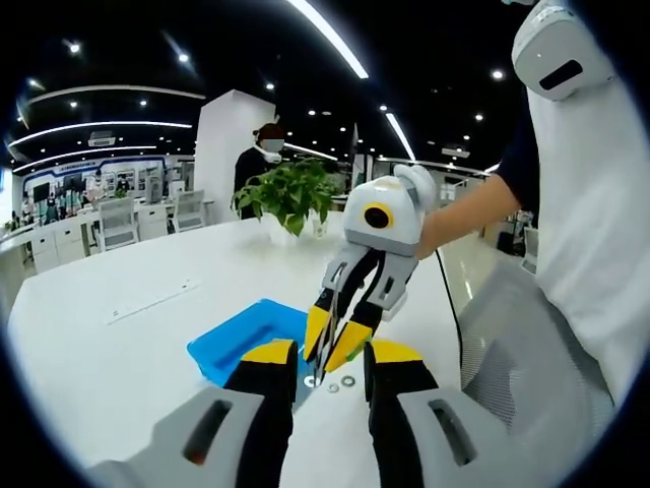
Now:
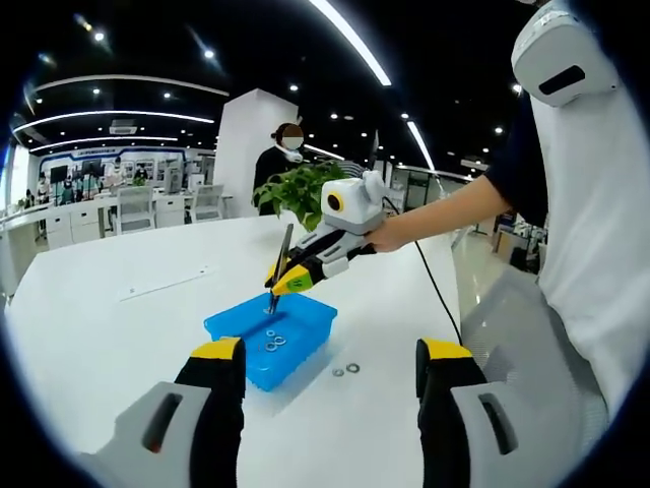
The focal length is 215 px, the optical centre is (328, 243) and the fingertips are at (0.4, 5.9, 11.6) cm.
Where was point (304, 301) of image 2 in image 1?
[289, 313]
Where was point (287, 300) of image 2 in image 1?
[272, 312]
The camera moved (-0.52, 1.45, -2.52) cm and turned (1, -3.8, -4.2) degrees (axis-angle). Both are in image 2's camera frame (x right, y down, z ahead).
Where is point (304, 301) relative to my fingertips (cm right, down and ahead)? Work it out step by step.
In image 1: (289, 313)
Lens distortion: too large to triangulate
Depth by eye ≈ 34.8 cm
Right of the camera ≈ -4.1 cm
Down from the camera ≈ 9.6 cm
Offset = (right, down, depth) − fingertips = (-4.1, 9.6, 34.8) − (0.4, 5.9, 11.6) = (-4.5, 3.7, 23.2) cm
Between the fingers? no
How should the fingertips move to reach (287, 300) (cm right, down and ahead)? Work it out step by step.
In image 1: (272, 312)
Lens distortion: too large to triangulate
Depth by eye ≈ 36.6 cm
Right of the camera ≈ -7.2 cm
Down from the camera ≈ 10.0 cm
Offset = (right, down, depth) − fingertips = (-7.2, 10.0, 36.6) − (0.4, 5.9, 11.6) = (-7.6, 4.1, 25.0) cm
Between the fingers? no
